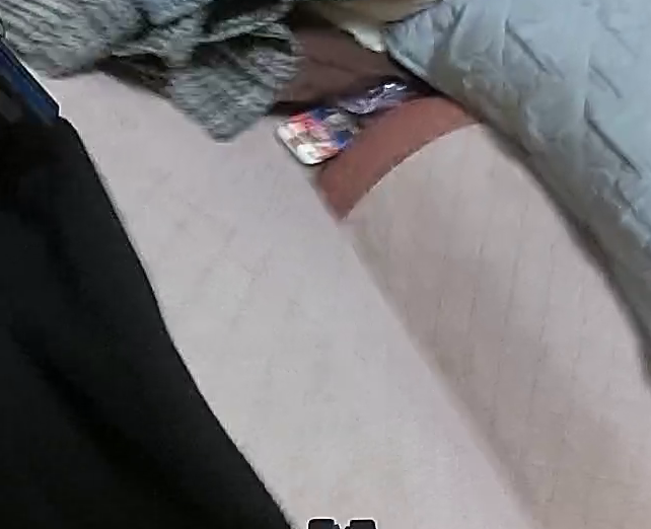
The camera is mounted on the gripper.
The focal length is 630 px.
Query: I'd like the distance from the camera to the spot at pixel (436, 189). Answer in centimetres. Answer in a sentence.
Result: The estimated depth of the spot at pixel (436, 189) from the camera is 65.1 cm.
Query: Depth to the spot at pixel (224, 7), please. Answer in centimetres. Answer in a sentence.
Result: From the viewpoint of this photo, the spot at pixel (224, 7) is 53.2 cm away.
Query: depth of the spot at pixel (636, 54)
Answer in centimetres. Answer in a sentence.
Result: The estimated depth of the spot at pixel (636, 54) from the camera is 59.2 cm.
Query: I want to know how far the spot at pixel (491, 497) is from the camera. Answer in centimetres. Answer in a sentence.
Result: From the lens, the spot at pixel (491, 497) is about 44.9 cm away.
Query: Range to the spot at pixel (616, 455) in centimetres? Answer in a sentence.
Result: In camera coordinates, the spot at pixel (616, 455) has a depth of 49.7 cm.
